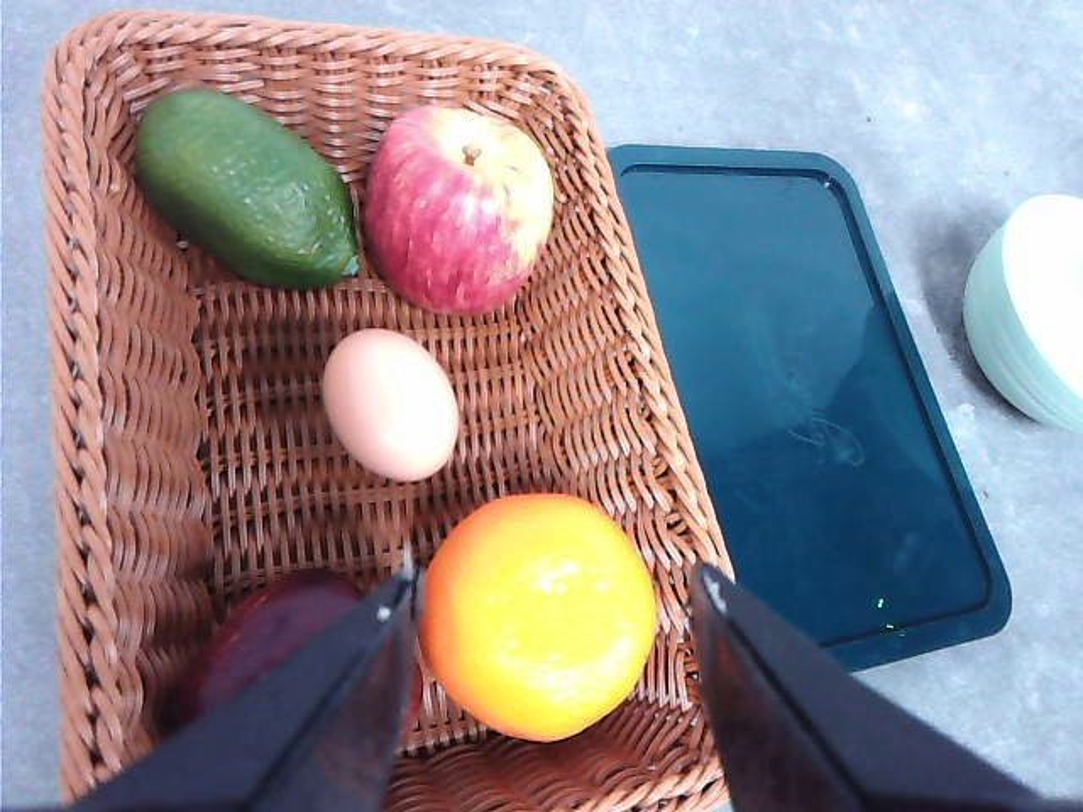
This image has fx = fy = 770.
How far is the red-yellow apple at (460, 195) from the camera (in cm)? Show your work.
Physical span ≈ 7.6 cm
Edges: (428, 308), (484, 115)
Apparent span = sqrt((484 - 428)^2 + (308 - 115)^2) = 201 px
Distance from the camera = focal length * physical span / apparent span = 770 * 7.6 / 201 = 29.1 cm
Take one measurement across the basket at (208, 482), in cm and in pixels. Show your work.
Physical span ≈ 19.7 cm
Edges: (53, 414), (679, 408)
Apparent span = sqrt((679 - 53)^2 + (414 - 408)^2) = 626 px
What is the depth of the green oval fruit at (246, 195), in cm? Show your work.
Physical span ≈ 5.3 cm
Edges: (208, 251), (292, 132)
Apparent span = sqrt((292 - 208)^2 + (251 - 132)^2) = 146 px
Distance from the camera = focal length * physical span / apparent span = 770 * 5.3 / 146 = 28.0 cm
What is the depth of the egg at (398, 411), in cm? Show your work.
Physical span ≈ 5.6 cm
Edges: (335, 348), (447, 460)
Apparent span = sqrt((447 - 335)^2 + (460 - 348)^2) = 158 px
Distance from the camera = focal length * physical span / apparent span = 770 * 5.6 / 158 = 27.3 cm
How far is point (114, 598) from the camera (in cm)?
20.5
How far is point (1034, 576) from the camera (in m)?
0.395
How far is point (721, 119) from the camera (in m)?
0.446
